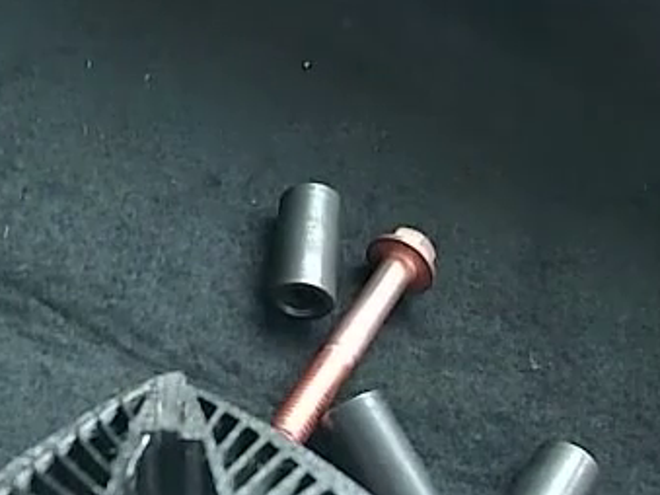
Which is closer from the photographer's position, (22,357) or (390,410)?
(22,357)

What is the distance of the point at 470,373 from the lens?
24.8cm

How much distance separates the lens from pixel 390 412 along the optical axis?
210 mm

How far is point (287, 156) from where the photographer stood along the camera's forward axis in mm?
259

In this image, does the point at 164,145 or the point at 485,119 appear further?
the point at 485,119

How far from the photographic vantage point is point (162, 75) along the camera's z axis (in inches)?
9.98

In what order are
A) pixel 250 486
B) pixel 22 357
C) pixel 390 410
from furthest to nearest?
1. pixel 390 410
2. pixel 22 357
3. pixel 250 486

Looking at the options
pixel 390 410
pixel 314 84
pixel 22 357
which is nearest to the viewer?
pixel 22 357

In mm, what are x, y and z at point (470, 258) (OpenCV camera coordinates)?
(42, 3, 272)

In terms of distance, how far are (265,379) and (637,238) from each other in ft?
0.528

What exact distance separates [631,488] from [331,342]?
97 mm

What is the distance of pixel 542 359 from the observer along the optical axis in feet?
0.863

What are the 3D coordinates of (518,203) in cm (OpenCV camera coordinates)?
(6.1, -1.4, 29.7)

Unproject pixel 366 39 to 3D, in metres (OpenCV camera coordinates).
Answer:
(0.012, -0.071, 0.306)

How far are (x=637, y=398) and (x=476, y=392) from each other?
5.8cm

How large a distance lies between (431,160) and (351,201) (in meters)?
0.040

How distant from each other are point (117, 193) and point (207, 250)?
0.027 meters

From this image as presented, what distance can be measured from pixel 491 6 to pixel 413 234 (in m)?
0.146

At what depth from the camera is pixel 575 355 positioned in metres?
0.270

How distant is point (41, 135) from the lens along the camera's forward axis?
22.3 centimetres

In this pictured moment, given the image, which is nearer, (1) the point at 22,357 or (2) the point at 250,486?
(2) the point at 250,486

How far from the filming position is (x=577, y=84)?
13.77 inches

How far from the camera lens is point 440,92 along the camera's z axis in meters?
0.309
